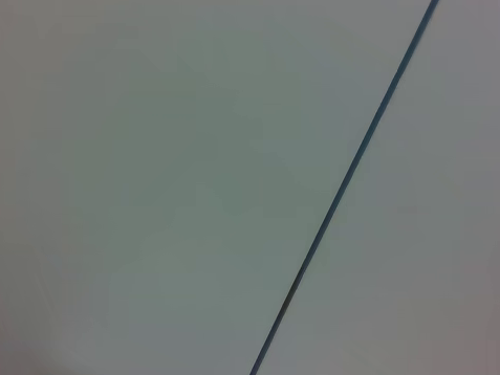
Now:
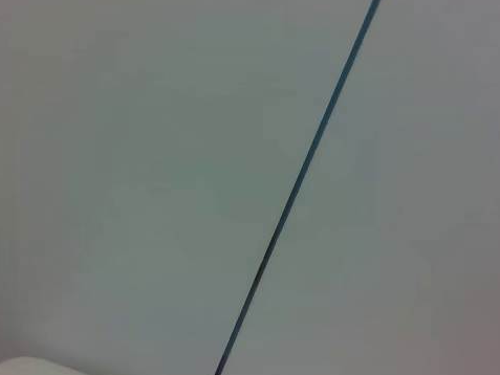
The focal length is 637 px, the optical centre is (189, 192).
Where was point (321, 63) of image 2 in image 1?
[355, 105]
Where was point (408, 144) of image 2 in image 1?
[437, 187]
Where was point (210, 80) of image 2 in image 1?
[246, 116]
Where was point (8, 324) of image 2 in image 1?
[36, 343]
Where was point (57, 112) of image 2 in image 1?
[97, 141]
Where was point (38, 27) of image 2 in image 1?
[84, 60]
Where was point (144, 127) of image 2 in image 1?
[180, 159]
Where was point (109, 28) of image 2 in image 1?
[152, 64]
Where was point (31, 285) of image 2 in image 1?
[61, 306]
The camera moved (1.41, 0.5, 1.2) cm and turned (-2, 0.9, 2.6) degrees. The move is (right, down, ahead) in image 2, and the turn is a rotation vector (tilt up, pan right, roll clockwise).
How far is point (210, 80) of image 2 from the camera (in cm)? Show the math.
In image 1: (246, 116)
Lens distortion: small
Without the rotation = (246, 116) rotated by (2, -0.9, -2.6) degrees = (232, 91)
Parallax in x = 232 − 210 = 22 px
Pixels from centre = 232 − 189 = 43 px
Depth = (focal length × move right − pixels from centre × move ahead) / parallax = (637 × 1.41 − 43 × 1.2) / 22 = (898.17 − 51.6) / 22 = 846.57 / 22 = 38.5 cm
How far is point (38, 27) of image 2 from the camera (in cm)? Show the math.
In image 1: (84, 60)
Lens distortion: small
Without the rotation = (84, 60) rotated by (2, -0.9, -2.6) degrees = (66, 41)
Parallax in x = 66 − 38 = 28 px
Pixels from centre = 66 − 189 = -123 px
Depth = (focal length × move right − pixels from centre × move ahead) / parallax = (637 × 1.41 − (-123) × 1.2) / 28 = (898.17 − (-147.6)) / 28 = 1045.77 / 28 = 37.3 cm
